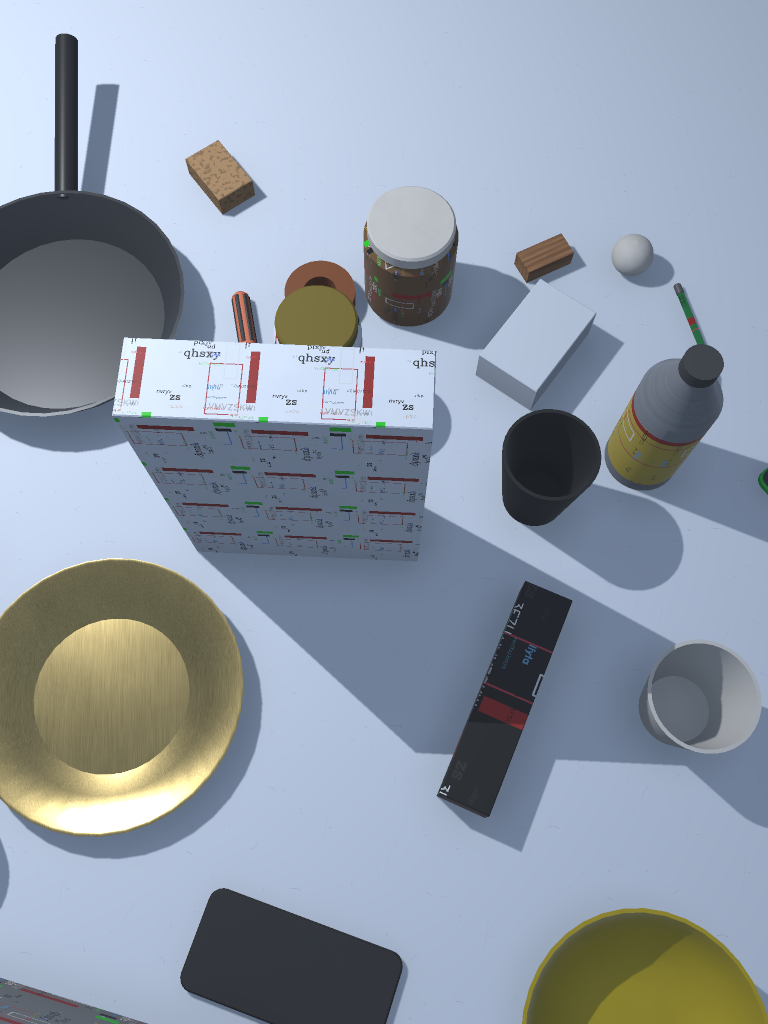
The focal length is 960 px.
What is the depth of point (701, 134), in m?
1.003
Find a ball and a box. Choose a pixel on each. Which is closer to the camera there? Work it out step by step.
Ball: pixel (632, 254), depth ≈ 91.2 cm
Box: pixel (284, 443), depth ≈ 61.0 cm
Depths: 61.0 < 91.2
Closer: box
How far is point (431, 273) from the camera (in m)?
0.842
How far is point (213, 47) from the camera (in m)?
1.040
